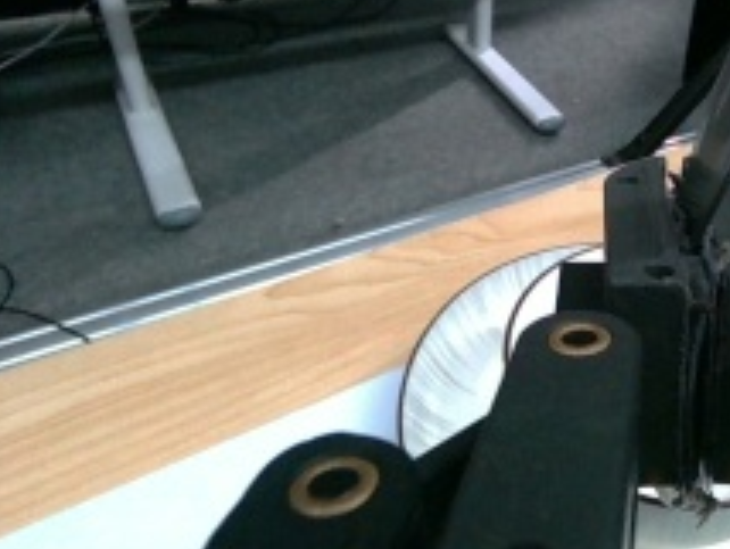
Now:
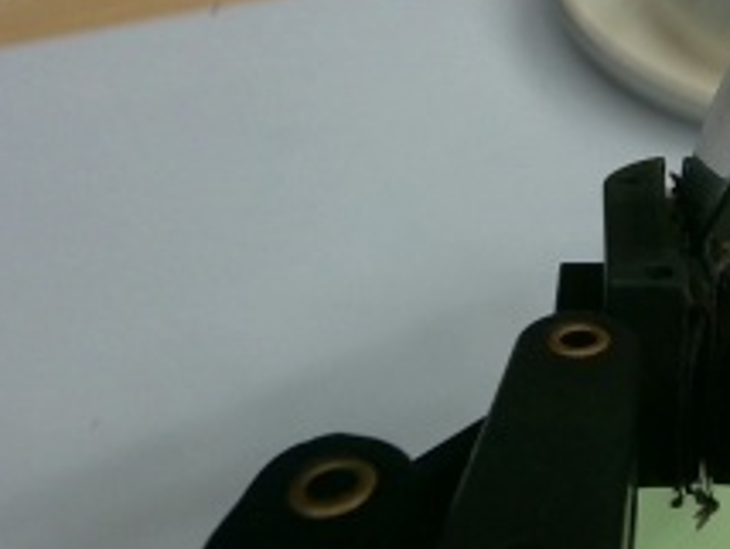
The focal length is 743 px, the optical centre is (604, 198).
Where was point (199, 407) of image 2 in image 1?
out of view
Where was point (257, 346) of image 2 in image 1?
out of view
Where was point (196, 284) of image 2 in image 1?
out of view
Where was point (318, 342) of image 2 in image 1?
out of view
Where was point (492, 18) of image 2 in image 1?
hidden
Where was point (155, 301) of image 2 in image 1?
out of view
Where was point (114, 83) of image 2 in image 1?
out of view
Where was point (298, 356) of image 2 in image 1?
out of view
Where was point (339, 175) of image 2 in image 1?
out of view
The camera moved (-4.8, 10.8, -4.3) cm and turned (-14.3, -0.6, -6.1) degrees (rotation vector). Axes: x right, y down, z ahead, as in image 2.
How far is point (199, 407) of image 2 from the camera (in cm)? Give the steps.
Match in image 1: out of view, so can't triangulate
Depth ≈ 21.2 cm
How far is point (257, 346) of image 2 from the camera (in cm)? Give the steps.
Match in image 1: out of view, so can't triangulate
Depth ≈ 22.5 cm
